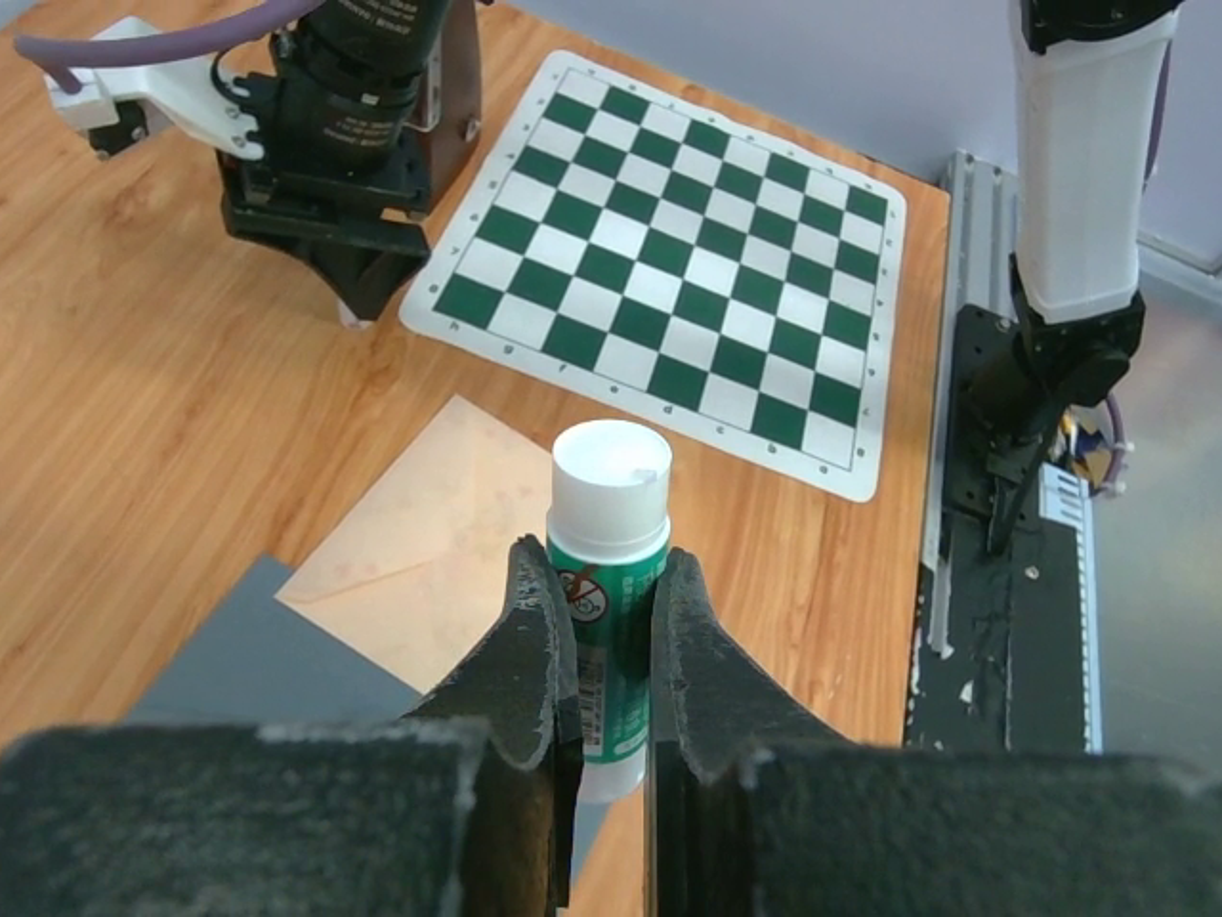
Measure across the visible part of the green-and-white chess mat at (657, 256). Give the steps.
Actual span ≈ 33.1 cm
Edges: (476, 185), (888, 347)
Span in the image = √((888 − 476)² + (347 − 185)²) = 443 px
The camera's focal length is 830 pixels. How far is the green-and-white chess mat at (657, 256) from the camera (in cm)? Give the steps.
Depth = focal length × actual span / span in the image = 830 × 33.1 / 443 = 62.0 cm
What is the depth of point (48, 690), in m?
0.374
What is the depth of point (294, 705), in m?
0.398
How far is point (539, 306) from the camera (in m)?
0.560
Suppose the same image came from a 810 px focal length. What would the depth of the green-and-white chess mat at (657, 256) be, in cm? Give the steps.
Depth = focal length × actual span / span in the image = 810 × 33.1 / 443 = 60.5 cm
